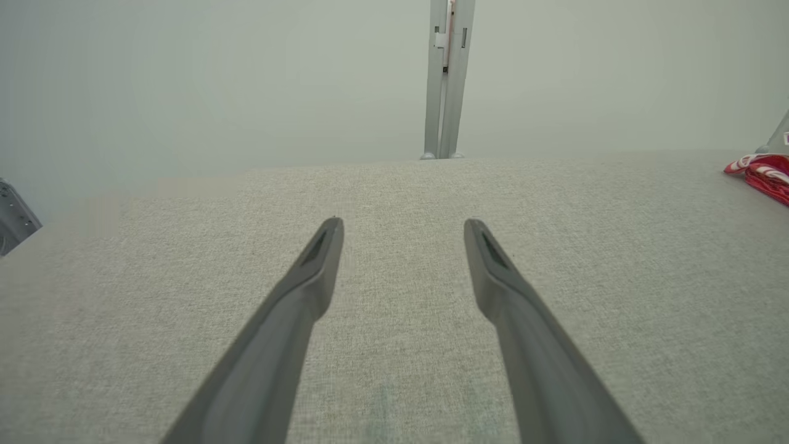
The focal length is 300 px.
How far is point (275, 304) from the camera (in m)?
0.069
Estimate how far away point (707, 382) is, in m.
0.160
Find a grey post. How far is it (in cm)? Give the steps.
Pixel: (453, 79)
Endpoints: (426, 78), (464, 80)
Size in the image = sqrt((464 - 426)**2 + (80 - 78)**2) = 38 px
True size ~ 8.0 cm
Distance = focal length * true size / size in the image = 300 * 8.0 / 38 = 63.2 cm
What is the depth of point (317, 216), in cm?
28.6
